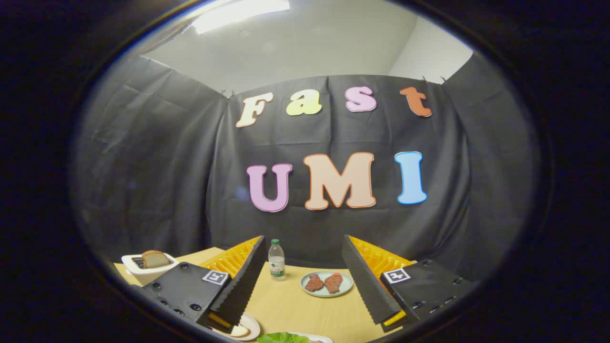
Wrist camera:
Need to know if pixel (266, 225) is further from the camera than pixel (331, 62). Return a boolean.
false
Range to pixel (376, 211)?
About 28 inches.
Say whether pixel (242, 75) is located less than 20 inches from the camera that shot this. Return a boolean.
false
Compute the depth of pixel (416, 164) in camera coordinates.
Its depth is about 27 inches.
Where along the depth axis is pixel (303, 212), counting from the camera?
Roughly 31 inches.
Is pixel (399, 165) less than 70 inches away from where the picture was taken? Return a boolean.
true
